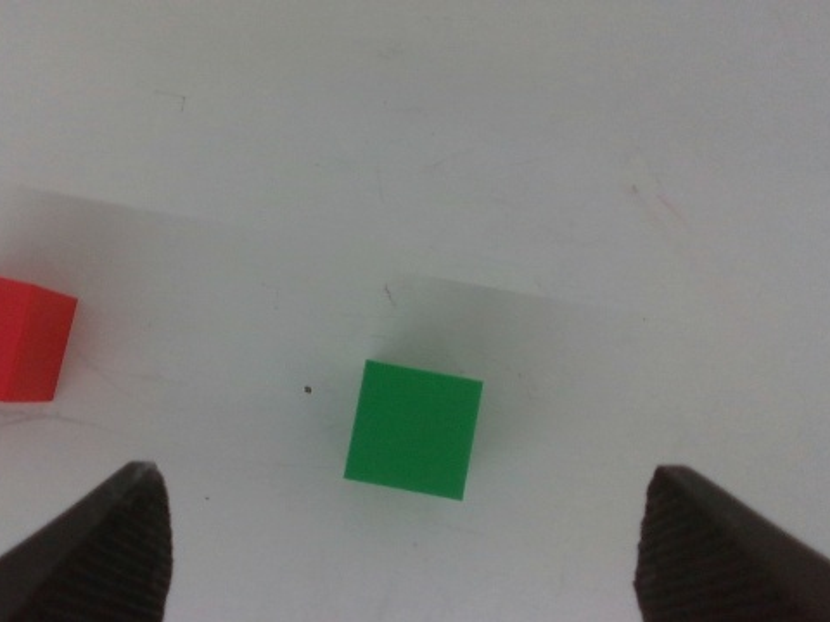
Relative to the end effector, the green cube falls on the right.
